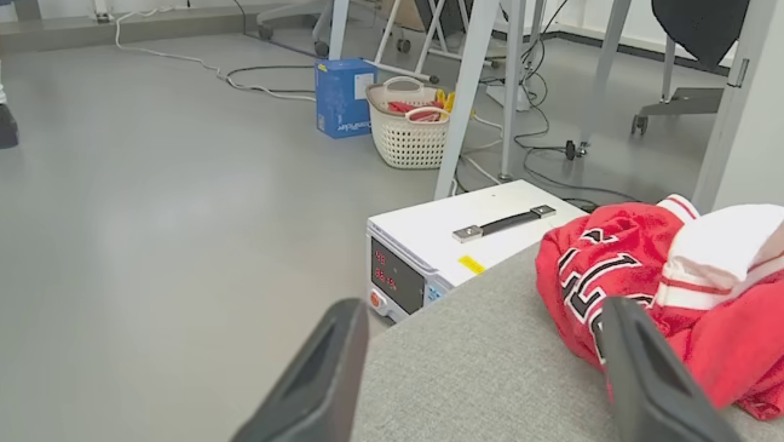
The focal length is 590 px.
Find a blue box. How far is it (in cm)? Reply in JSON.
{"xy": [344, 76], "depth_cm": 159.4}
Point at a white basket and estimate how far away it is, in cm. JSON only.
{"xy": [408, 141], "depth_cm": 148.4}
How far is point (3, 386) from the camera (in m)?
0.811
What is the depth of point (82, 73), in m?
2.225
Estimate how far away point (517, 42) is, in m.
1.368
